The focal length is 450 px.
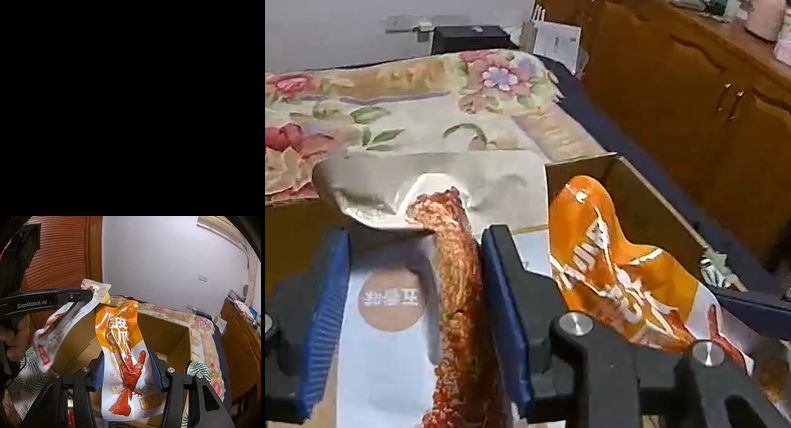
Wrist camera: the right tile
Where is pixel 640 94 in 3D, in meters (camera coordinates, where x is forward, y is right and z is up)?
(1.699, 0.455, 0.443)

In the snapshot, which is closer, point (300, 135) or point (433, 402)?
point (433, 402)

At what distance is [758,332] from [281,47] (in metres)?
1.923

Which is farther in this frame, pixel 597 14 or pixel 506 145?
pixel 597 14

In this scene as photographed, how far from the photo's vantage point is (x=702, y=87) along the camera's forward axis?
1450mm

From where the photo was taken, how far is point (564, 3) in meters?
1.926

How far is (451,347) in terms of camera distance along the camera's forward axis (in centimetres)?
11.6

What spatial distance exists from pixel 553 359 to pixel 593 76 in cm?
193.5

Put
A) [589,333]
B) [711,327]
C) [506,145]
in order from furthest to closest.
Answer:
[506,145] > [711,327] > [589,333]

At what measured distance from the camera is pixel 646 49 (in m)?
1.614

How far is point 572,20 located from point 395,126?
1.276m

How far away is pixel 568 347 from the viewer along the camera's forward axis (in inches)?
3.43

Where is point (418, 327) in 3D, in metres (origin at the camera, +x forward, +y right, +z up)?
(0.122, -0.029, -0.032)

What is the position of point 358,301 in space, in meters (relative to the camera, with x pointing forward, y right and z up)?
(0.122, -0.047, -0.027)

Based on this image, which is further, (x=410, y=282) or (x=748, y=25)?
(x=748, y=25)

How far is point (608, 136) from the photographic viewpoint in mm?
1154

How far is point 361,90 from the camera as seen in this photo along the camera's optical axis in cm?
100.9

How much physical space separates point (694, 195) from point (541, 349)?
1636 mm

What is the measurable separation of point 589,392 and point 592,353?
1.1cm

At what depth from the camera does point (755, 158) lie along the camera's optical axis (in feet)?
4.428

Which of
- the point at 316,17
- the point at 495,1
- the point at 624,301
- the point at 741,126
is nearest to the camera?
the point at 624,301

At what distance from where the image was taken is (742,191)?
1.419 metres

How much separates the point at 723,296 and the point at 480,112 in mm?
957
